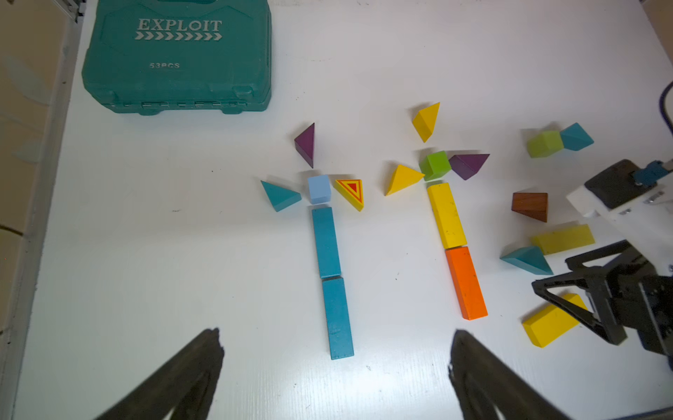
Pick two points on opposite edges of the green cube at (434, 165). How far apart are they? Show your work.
True size ~ 3.7 cm
Edges: (430, 154), (439, 178)
Size in pixels = sqrt((439 - 430)**2 + (178 - 154)**2) = 26 px
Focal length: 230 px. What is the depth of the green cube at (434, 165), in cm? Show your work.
Depth = focal length * true size / size in pixels = 230 * 3.7 / 26 = 32.7 cm
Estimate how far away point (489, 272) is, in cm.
34.3
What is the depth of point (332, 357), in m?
0.290
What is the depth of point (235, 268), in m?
0.320
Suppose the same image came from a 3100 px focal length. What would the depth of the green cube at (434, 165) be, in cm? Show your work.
Depth = focal length * true size / size in pixels = 3100 * 3.7 / 26 = 441.2 cm
